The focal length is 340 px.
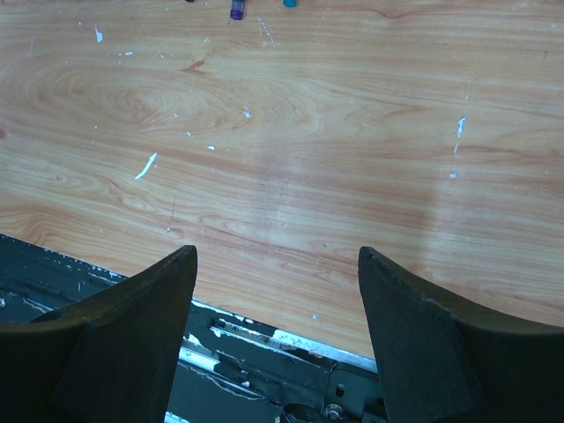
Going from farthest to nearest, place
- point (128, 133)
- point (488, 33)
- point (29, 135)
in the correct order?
point (29, 135), point (128, 133), point (488, 33)

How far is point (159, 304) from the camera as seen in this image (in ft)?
0.340

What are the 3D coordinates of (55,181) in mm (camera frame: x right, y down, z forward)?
(-237, -30, 360)

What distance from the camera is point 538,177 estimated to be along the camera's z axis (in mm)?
215

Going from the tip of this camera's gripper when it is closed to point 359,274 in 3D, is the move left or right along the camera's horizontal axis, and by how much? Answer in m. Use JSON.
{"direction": "right", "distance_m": 0.041}

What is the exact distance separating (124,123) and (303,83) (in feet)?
0.581

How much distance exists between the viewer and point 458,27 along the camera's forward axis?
22.4cm

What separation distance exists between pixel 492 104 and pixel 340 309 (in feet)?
0.583

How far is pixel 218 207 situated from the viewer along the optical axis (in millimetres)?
295

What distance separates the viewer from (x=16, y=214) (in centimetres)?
38.5

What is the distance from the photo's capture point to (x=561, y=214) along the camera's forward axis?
8.35 inches

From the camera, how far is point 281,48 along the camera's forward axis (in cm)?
26.6

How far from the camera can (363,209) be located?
0.254 metres

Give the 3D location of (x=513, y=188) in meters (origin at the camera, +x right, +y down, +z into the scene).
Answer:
(0.152, -0.014, 0.220)

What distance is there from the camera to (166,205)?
31.4cm

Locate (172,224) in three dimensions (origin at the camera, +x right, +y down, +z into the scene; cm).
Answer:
(-9.8, 1.4, 31.3)

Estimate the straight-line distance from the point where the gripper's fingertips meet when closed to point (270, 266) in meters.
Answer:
0.137

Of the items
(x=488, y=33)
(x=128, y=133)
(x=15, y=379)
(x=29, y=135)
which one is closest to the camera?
(x=15, y=379)

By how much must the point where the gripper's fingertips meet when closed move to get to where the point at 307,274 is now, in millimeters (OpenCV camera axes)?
(28, 32, 123)

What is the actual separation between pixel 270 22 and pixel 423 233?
198mm

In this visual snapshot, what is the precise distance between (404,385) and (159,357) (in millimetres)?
73

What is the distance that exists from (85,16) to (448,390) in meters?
0.411

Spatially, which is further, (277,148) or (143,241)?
(143,241)

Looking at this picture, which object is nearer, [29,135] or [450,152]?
[450,152]

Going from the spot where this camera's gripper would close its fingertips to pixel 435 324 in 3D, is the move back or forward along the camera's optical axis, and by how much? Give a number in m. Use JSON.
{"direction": "back", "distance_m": 0.072}

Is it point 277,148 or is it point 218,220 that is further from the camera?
point 218,220

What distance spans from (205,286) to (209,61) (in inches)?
7.68
